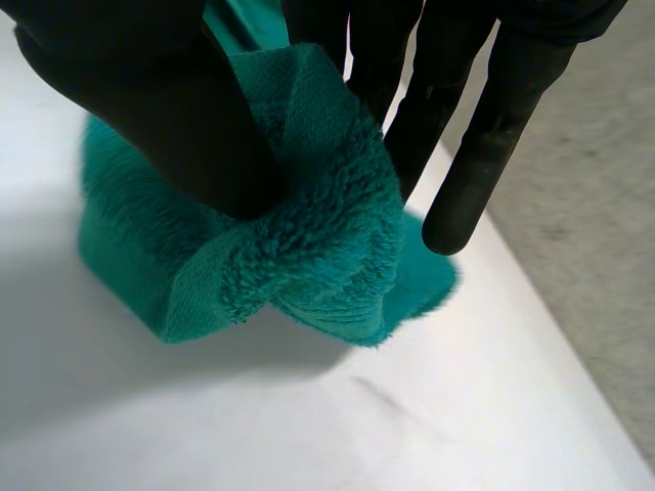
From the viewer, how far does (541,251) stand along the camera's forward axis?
626mm

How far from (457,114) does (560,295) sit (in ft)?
1.097

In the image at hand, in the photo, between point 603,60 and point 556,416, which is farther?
point 603,60

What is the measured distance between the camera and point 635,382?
0.573 meters

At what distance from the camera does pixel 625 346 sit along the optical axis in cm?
57.5

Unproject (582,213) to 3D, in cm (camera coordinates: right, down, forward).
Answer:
(38.2, -4.3, 59.0)

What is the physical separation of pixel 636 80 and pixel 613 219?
0.189 metres

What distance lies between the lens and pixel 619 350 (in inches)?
22.83

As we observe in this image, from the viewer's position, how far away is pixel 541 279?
0.630 meters

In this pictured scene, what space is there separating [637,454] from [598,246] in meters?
0.296

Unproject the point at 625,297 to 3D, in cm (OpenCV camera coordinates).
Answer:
(43.1, 7.9, 57.0)

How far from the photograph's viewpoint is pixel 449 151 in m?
0.693

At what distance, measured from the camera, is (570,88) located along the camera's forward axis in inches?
22.99

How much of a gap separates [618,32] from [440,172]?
0.993 ft

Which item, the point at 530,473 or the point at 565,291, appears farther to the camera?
the point at 565,291

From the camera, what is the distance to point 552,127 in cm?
60.2

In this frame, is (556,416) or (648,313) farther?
(648,313)

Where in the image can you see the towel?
[307, 246]
